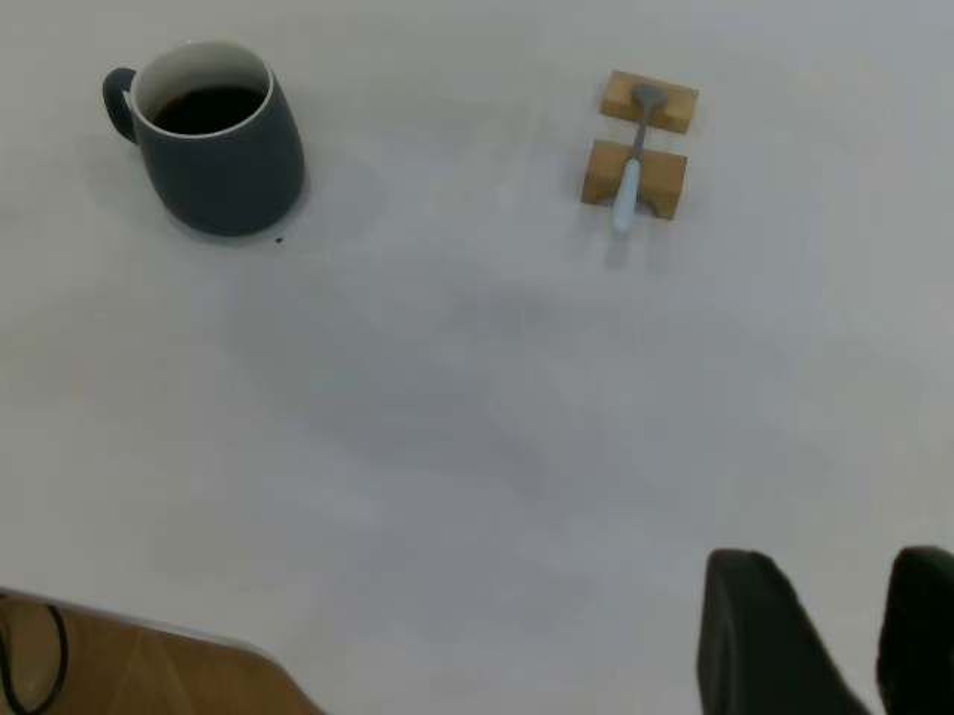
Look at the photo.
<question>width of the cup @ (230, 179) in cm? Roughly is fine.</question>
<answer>9 cm</answer>
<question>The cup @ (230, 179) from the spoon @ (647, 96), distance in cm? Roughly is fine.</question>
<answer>28 cm</answer>
